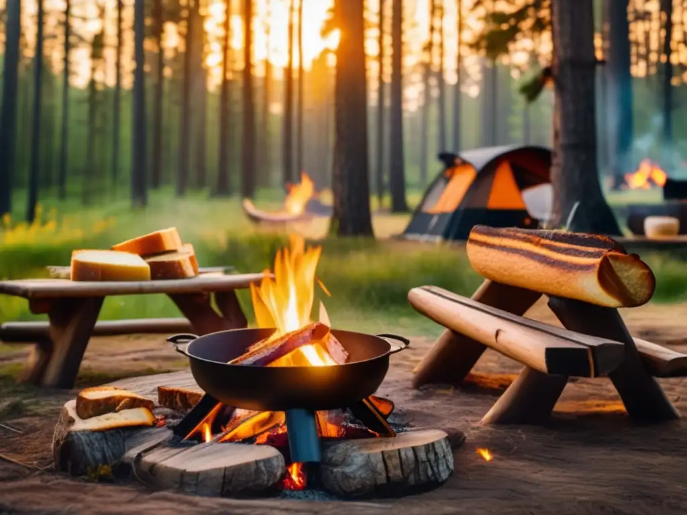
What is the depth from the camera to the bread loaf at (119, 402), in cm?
341.4
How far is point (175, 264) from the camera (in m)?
4.96
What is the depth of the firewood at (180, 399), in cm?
366.8
